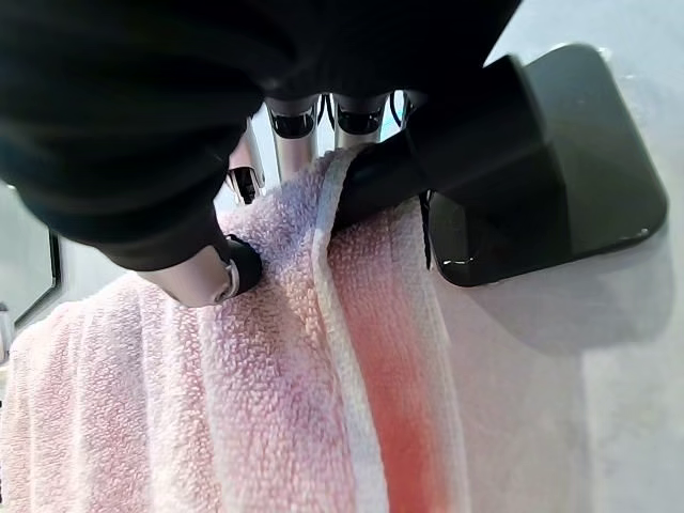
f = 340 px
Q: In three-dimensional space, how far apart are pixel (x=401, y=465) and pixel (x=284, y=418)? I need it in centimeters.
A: I'd say 4.9 centimeters.
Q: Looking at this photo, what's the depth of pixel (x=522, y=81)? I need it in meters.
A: 0.075 meters from the camera.
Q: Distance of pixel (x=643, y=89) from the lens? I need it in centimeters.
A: Maybe 14.6 centimeters.
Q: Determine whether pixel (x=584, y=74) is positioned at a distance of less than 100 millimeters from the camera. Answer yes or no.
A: no
